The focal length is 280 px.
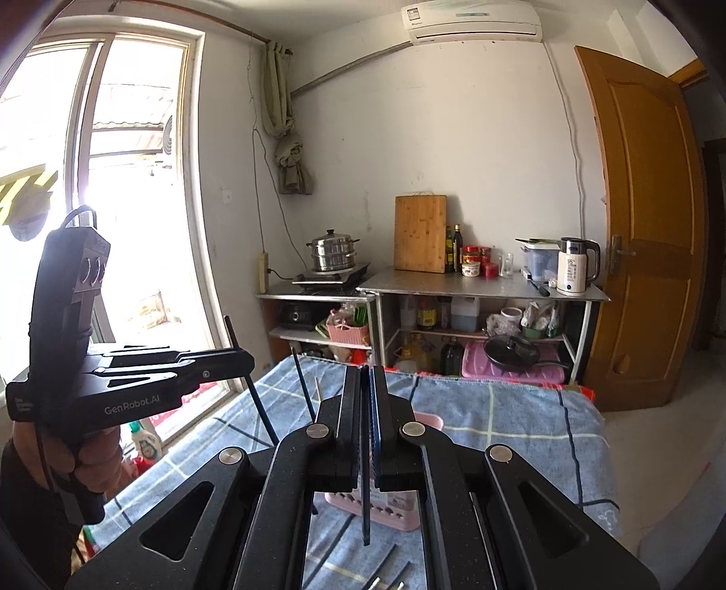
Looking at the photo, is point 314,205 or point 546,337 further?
point 314,205

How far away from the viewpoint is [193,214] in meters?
1.20

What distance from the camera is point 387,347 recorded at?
145.8cm

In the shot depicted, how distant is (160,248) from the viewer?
106.11 inches

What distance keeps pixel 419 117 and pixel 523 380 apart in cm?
151.5

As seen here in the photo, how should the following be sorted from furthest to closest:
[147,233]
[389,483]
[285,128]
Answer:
[147,233], [285,128], [389,483]

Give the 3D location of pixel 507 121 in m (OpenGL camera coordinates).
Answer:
(0.814, 1.016, -1.146)

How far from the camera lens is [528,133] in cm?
111.8

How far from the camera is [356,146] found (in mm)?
1543

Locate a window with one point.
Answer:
(114, 204)

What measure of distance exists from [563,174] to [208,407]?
2477mm

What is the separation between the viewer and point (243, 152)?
4.360 feet

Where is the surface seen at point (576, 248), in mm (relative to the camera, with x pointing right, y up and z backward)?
(885, 230, -881)

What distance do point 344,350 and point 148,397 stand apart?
166.5 cm

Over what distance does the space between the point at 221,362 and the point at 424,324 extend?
148.8 cm

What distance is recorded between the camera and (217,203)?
1.26m

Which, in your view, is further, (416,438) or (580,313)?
(580,313)

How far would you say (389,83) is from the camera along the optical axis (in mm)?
1321
